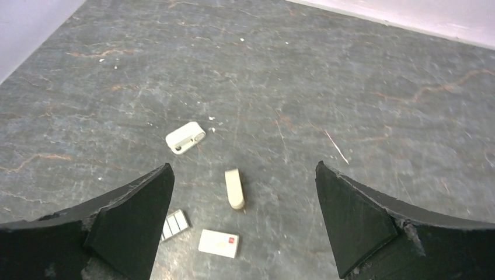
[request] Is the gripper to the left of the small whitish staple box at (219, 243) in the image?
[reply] no
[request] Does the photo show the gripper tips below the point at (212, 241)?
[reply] No.
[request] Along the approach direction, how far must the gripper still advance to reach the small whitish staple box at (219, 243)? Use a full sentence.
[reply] In the pointing direction, the distance still to close between the jaws and the small whitish staple box at (219, 243) is 3.5 cm.
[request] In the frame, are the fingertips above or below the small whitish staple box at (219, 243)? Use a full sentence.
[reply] In the frame, the fingertips are above the small whitish staple box at (219, 243).
